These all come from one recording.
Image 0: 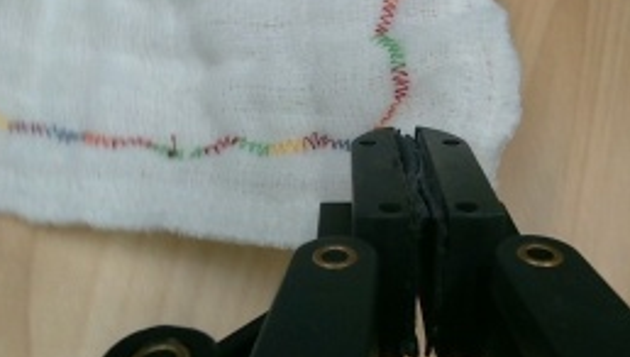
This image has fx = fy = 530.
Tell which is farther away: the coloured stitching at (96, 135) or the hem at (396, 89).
The coloured stitching
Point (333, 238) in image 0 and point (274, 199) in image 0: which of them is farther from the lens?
Point (274, 199) in image 0
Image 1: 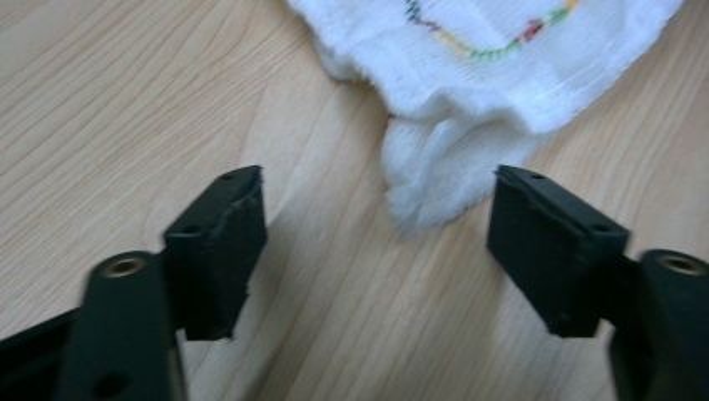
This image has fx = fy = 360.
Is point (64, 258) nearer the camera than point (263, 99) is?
Yes
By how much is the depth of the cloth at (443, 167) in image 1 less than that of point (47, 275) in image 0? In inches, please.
1.7 inches
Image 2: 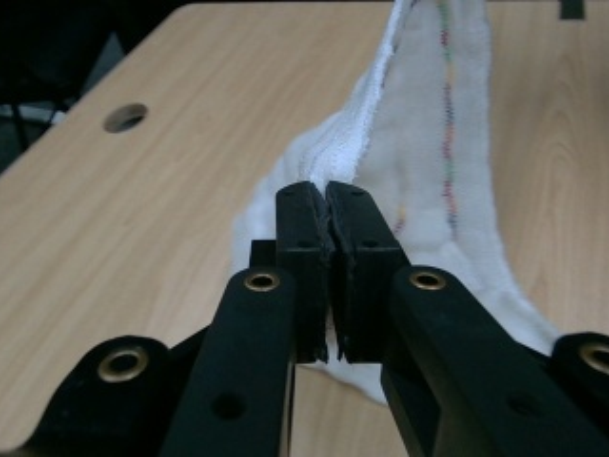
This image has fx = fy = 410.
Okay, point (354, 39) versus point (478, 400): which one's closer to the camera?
Point (478, 400)
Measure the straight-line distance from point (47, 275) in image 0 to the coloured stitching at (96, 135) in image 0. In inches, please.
1.7 inches
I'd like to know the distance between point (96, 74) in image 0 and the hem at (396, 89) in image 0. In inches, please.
3.8 inches
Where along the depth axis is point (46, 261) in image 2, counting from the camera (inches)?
12.7 inches
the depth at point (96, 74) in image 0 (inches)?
6.9 inches
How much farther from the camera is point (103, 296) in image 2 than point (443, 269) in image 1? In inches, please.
7.4 inches
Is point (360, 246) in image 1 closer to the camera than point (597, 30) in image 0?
Yes
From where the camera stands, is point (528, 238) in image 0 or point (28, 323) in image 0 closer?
Point (528, 238) in image 0
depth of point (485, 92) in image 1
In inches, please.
4.1 inches
